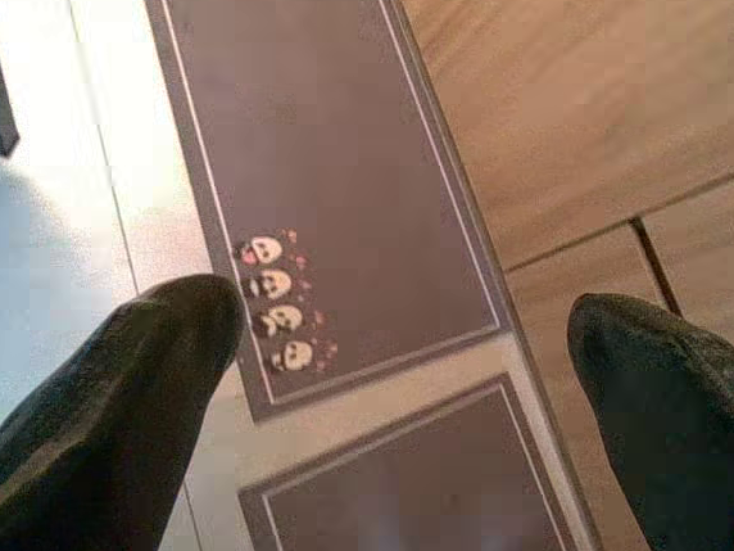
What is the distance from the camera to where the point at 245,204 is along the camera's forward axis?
0.73 meters

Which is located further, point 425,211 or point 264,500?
point 425,211

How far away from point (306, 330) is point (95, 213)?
1.010ft

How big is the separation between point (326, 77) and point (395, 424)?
56.1cm

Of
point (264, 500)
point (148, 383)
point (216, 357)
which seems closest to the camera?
point (148, 383)

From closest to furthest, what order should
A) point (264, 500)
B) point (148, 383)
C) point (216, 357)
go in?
point (148, 383) < point (216, 357) < point (264, 500)

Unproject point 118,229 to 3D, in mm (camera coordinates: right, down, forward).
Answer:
(-309, -58, 639)

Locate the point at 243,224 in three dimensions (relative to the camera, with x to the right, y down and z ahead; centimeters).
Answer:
(-17.5, -7.3, 72.8)

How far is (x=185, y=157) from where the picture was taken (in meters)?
0.69

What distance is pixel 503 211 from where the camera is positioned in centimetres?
102.7

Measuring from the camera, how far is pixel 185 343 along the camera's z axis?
0.08 metres

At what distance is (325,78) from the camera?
0.85 meters

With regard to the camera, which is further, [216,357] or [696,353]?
[216,357]

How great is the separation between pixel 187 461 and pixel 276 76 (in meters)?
0.81

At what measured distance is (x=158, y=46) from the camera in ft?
2.38

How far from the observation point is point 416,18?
3.495 ft

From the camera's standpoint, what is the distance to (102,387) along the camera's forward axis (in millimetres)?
62

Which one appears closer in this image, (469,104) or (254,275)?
(254,275)

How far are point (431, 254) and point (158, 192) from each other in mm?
431

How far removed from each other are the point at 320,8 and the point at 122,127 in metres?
0.41

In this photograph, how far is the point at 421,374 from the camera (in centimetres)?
79.6

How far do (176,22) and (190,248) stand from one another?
0.35 m

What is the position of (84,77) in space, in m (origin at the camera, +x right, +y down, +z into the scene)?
(-0.368, -0.257, 0.660)
